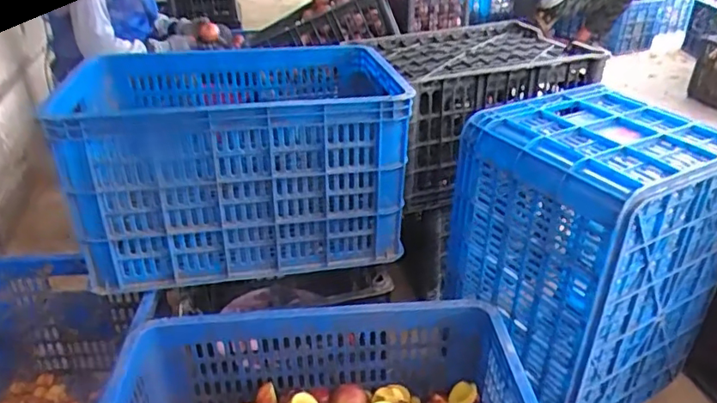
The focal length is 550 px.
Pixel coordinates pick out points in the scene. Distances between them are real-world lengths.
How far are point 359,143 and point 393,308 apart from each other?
0.26m

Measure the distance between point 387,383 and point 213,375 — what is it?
276 millimetres

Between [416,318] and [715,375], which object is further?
[715,375]

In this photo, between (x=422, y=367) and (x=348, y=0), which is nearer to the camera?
(x=422, y=367)

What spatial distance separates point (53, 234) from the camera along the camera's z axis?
4.744ft

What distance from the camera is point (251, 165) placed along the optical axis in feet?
2.59

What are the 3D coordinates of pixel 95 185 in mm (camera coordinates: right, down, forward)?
(-359, -22, 752)

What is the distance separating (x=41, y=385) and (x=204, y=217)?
1.718 feet

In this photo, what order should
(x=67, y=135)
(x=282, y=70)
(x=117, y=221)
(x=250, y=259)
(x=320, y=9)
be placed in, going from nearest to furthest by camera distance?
(x=67, y=135) → (x=117, y=221) → (x=250, y=259) → (x=282, y=70) → (x=320, y=9)

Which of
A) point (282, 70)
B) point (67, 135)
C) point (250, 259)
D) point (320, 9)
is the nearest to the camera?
point (67, 135)

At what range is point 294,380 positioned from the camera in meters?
0.92

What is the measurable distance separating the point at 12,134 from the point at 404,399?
4.129 feet

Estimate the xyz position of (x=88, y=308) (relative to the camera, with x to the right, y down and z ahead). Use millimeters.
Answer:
(-491, 196, 1006)

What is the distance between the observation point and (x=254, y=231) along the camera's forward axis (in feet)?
2.85

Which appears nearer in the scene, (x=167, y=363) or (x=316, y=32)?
(x=167, y=363)

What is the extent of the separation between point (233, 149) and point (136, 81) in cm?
32.2

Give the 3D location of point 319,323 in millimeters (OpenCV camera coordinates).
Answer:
(-60, 185, 833)

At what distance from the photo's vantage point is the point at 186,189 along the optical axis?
2.577 feet

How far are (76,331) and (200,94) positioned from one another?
0.50 meters

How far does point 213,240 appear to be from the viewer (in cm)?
85.1

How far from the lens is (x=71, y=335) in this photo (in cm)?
103.2

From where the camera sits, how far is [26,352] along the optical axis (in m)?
1.03

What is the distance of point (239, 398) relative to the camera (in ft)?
2.90
